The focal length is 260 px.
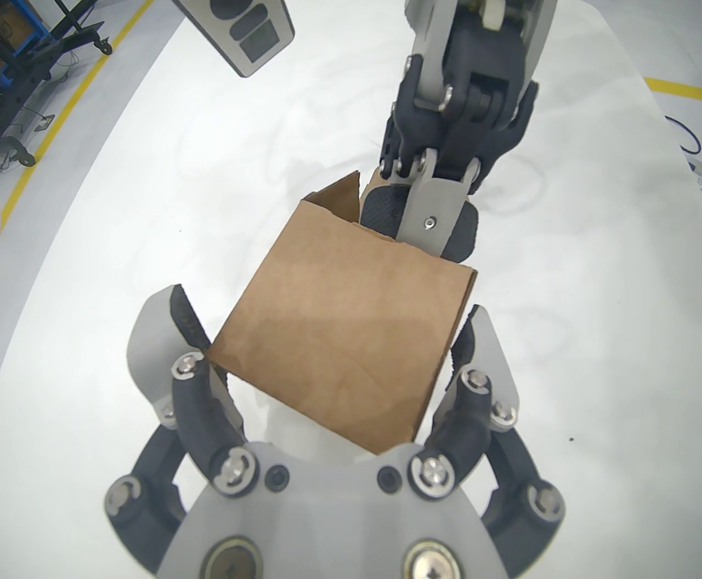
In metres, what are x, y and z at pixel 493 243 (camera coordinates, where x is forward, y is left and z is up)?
(0.193, -0.118, 0.038)

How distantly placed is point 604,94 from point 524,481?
388 millimetres

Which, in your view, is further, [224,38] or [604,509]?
[604,509]

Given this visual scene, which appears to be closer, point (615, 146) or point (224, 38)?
point (224, 38)

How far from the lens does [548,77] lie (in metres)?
0.25

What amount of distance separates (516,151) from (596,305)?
0.471ft

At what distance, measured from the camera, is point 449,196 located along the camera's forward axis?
0.10m

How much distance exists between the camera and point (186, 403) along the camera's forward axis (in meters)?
0.07

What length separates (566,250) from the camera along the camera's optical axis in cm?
18.7

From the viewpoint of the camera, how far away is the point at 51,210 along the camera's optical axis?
111.7 centimetres

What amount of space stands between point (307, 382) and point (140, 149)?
0.31 m

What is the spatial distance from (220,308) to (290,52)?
0.31 metres

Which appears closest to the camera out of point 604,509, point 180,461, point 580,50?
point 180,461

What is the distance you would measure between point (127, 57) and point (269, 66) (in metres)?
2.14

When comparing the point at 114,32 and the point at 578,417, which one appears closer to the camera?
the point at 578,417

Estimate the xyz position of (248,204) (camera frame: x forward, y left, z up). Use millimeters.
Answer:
(220, 73, 76)

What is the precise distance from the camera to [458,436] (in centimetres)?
6.7

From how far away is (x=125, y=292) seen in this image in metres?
0.20

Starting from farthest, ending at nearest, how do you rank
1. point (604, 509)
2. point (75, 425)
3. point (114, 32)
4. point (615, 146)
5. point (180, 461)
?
point (114, 32) → point (615, 146) → point (75, 425) → point (604, 509) → point (180, 461)

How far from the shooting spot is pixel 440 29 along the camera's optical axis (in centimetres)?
7.5

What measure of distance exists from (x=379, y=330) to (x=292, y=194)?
16.7 cm

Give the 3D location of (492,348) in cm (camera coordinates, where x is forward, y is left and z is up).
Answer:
(9.6, -5.8, -2.0)

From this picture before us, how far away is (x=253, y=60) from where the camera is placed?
0.11 meters
